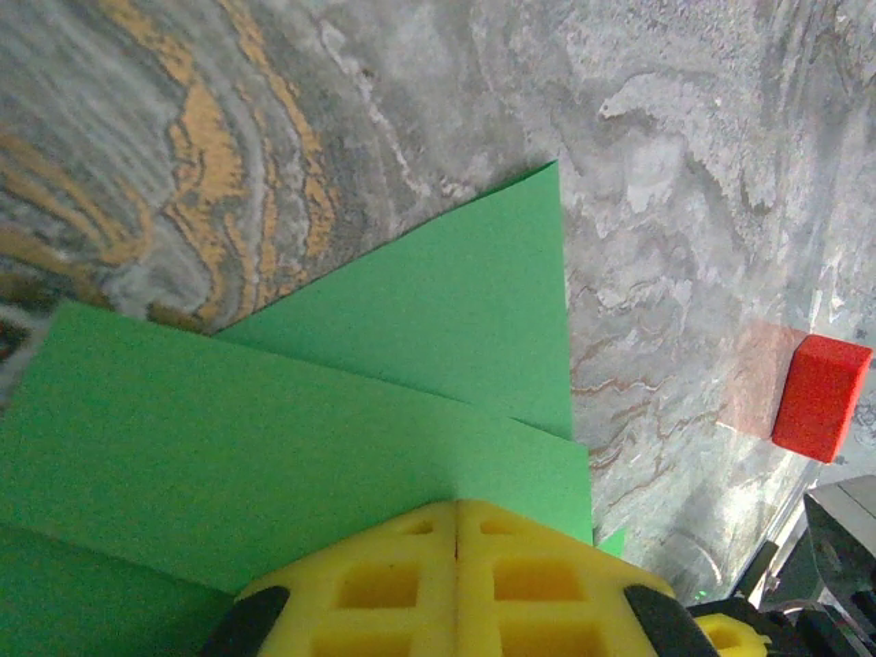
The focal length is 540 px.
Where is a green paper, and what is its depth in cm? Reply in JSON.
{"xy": [199, 459], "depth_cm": 5.7}
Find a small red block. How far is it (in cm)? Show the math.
Location: (828, 368)
Opposite edges: (800, 453), (838, 340)
Size in pixels = √((838 - 800)² + (453 - 340)²) = 119 px
Actual size ≈ 6.5 cm
Distance = focal length × actual size / size in pixels = 540 × 6.5 / 119 = 29.5 cm
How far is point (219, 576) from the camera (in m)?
0.062
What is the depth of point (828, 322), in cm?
33.5
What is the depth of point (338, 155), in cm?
5.8
